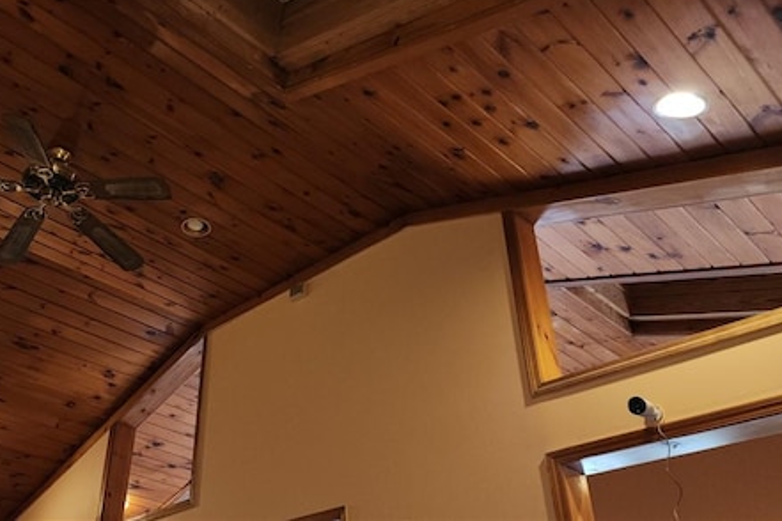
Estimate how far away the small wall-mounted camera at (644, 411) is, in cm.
300.8
